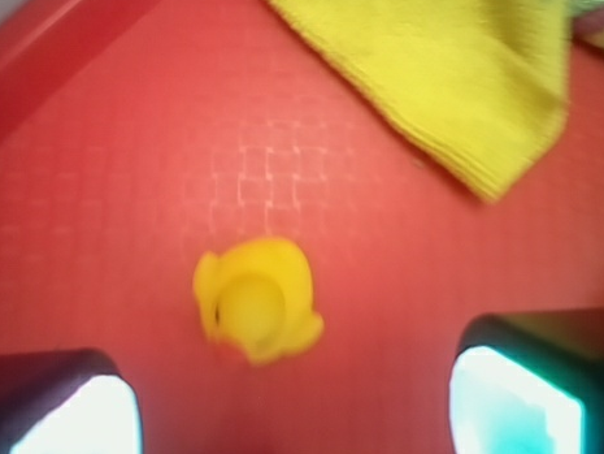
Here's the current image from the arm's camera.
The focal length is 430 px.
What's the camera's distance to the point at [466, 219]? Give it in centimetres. Approx. 13.1 cm
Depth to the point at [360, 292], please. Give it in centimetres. Approx. 12.7 cm
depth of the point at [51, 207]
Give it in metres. Approx. 0.122 m
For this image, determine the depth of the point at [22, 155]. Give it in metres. Approx. 0.122 m
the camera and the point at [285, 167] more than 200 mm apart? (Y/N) N
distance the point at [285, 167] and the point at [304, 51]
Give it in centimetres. Approx. 3.7 cm
